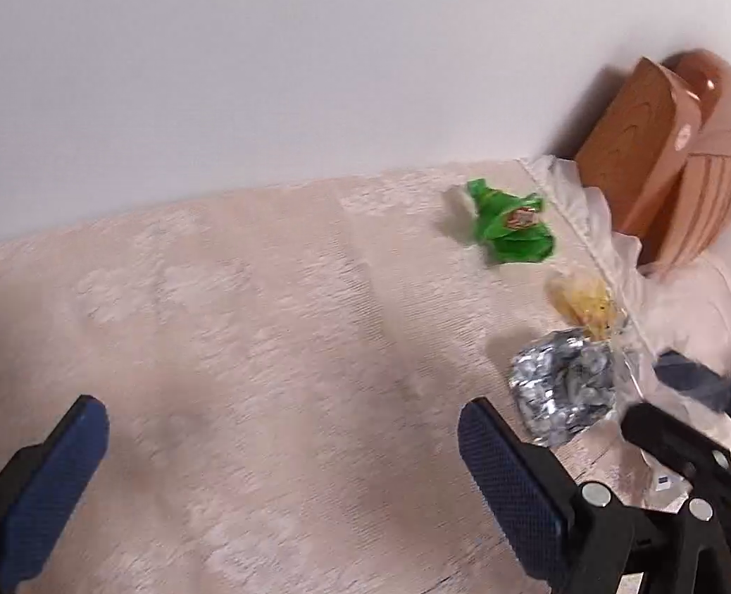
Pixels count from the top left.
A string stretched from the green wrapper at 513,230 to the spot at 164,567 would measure 31.2 cm.
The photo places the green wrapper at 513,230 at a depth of 31.6 cm.
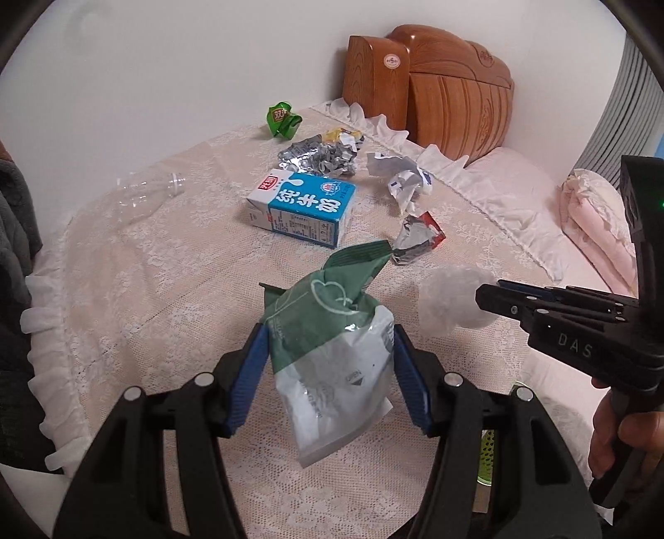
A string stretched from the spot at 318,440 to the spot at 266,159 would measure 37.5 cm.
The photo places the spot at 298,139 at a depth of 40.5 cm.
